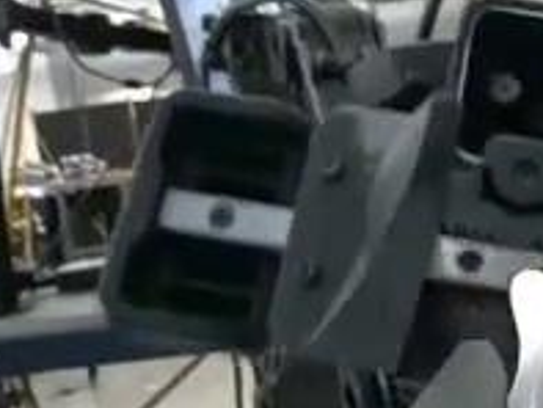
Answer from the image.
Camera distance of the surface at 395,86? A rough figure will do.
Answer:
Around 31 cm.
Estimate the camera's range to the surface at 489,86. A rough figure will do.
Answer:
Around 24 cm.
Of the surface at 177,155 and the surface at 84,100, which has the smaller depth?
Answer:
The surface at 177,155.
Estimate how far the surface at 103,390 lies from the surface at 343,147 in the physical scene. A rough figure will do.
Answer:
Around 438 cm.
How far away from the viewer does the surface at 321,128 sit? A rough figure will do.
Answer:
Around 21 cm.
How far does the surface at 177,155 sit from the surface at 395,86? A rough figure will do.
Answer:
Around 11 cm.
